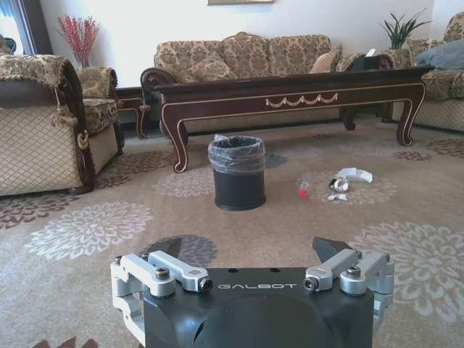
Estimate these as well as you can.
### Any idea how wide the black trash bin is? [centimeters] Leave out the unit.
20.1

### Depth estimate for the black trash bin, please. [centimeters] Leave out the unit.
109.9

